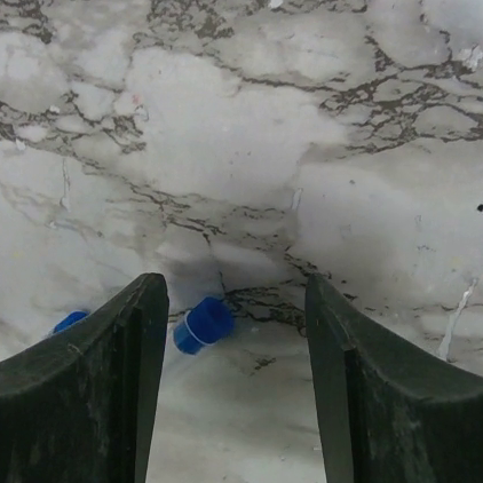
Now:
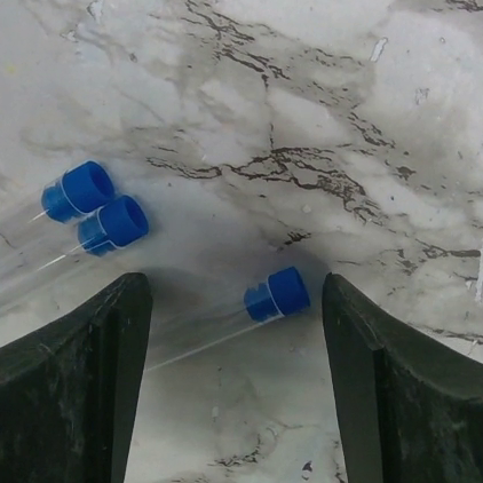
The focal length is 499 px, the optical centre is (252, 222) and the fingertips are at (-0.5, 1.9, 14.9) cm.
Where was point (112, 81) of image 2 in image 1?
[89, 254]
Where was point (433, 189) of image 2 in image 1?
[377, 310]
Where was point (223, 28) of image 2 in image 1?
[163, 201]
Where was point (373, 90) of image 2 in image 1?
[300, 233]
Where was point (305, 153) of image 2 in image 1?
[254, 292]
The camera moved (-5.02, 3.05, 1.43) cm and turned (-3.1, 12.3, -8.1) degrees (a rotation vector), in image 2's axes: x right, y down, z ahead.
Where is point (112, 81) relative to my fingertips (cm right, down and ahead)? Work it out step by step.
Match in image 1: (89, 254)
Lens distortion: small
With the camera's turn undone = (89, 254) rotated by (3.1, -12.3, 8.1) degrees = (-41, 195)
Parallax in x = -41 − 112 = -153 px
Pixels from centre = -41 − 252 = -293 px
Depth = (focal length × move right − pixels from centre × move ahead) / parallax = (499 × (-5.02) − (-293) × 1.43) / (-153) = (-2504.98 − (-418.99)) / (-153) = -2085.99 / (-153) = 13.6 cm
Right of the camera = (x − centre x) × depth / focal length = (112 − 252) × 13.6 / 499 = -3.8 cm
Down from the camera = (y − centre y) × depth / focal length = (81 − 222) × 13.6 / 499 = -3.8 cm
From the fingertips = (right, down, depth) − fingertips = (-3.8, -3.8, 13.6) − (-0.5, 1.9, 14.9) = (-3.3, -5.7, -1.3) cm
Is that point where the fingertips would close? no
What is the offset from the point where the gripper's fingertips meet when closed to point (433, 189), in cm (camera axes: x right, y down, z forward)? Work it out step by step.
Match in image 1: (377, 310)
Lens distortion: small
With the camera's turn undone = (377, 310) rotated by (3.1, -12.3, 8.1) degrees = (256, 289)
Parallax in x = 256 − 433 = -177 px
Pixels from centre = 256 − 252 = 4 px
Depth = (focal length × move right − pixels from centre × move ahead) / parallax = (499 × (-5.02) − 4 × 1.43) / (-177) = (-2504.98 − 5.72) / (-177) = -2510.7 / (-177) = 14.2 cm
Right of the camera = (x − centre x) × depth / focal length = (433 − 252) × 14.2 / 499 = 5.2 cm
Down from the camera = (y − centre y) × depth / focal length = (189 − 222) × 14.2 / 499 = -0.9 cm
From the fingertips = (right, down, depth) − fingertips = (5.2, -0.9, 14.2) − (-0.5, 1.9, 14.9) = (5.7, -2.8, -0.7) cm
Is that point where the fingertips would close? no
